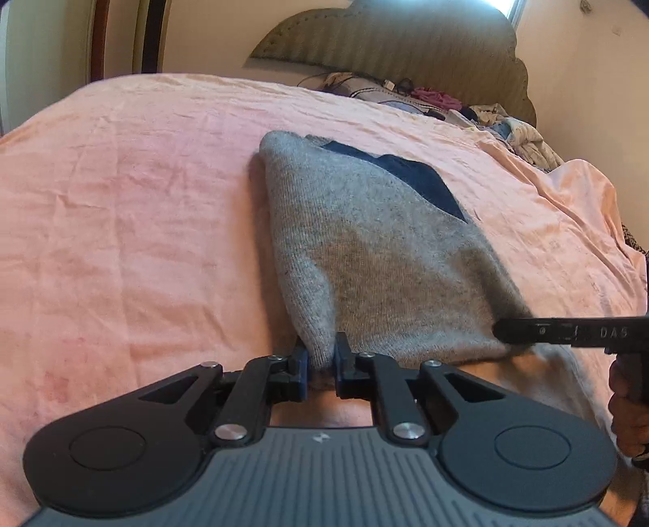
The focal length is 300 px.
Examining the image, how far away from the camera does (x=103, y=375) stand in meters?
0.11

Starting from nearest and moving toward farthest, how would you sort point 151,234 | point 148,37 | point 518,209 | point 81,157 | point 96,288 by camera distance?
1. point 96,288
2. point 151,234
3. point 81,157
4. point 518,209
5. point 148,37

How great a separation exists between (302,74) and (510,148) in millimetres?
997

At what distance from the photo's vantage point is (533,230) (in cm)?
37.2

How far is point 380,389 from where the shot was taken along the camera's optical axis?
3.09 inches

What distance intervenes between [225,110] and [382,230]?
34.6 centimetres

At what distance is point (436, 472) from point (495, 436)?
0.02 m

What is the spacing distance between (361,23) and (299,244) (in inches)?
57.28

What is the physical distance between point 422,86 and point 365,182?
1.56 metres

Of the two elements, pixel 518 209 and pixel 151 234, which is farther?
pixel 518 209

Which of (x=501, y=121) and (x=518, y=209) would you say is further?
(x=501, y=121)

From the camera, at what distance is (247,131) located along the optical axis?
1.158 feet

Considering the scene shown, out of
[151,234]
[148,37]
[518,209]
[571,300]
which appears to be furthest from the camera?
[148,37]

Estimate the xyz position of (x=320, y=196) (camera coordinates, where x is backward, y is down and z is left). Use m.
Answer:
(-0.203, -0.049, 0.000)

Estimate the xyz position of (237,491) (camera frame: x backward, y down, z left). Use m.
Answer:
(-0.042, 0.040, 0.015)

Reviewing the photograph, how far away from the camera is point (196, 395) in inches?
2.84

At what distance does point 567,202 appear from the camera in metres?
0.57

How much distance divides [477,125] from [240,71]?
1105 mm

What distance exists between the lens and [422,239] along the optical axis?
0.21 metres

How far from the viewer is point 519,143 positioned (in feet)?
3.56

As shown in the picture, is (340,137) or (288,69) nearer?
(340,137)

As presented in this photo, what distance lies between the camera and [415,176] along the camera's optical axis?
310mm

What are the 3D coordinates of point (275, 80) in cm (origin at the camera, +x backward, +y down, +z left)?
(-120.7, -87.6, 20.7)
